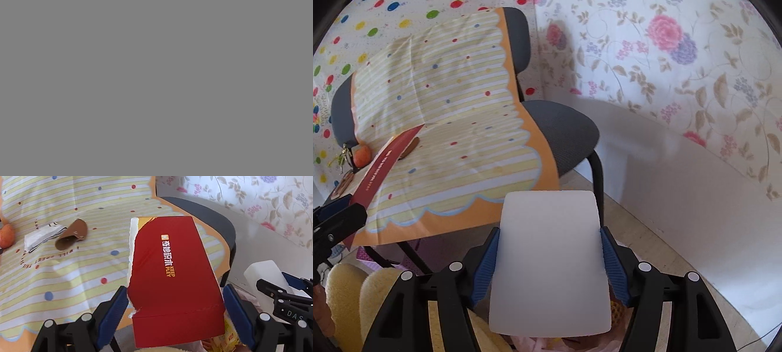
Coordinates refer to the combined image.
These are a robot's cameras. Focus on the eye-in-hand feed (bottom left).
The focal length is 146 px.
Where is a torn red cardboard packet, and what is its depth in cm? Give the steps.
Pixel: (173, 278)
Endpoints: (128, 286), (214, 273)
Size in pixels = √((214 - 128)² + (286 - 273)²) = 87 px
Real size ≈ 7.5 cm
Depth = focal length · real size / size in pixels = 146 · 7.5 / 87 = 12.6 cm
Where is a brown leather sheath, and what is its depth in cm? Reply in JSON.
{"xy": [72, 234], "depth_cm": 22.0}
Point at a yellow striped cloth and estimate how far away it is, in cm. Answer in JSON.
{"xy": [58, 186], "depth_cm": 28.5}
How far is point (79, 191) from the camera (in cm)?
34.5
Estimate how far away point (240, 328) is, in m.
0.074
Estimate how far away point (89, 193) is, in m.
0.372
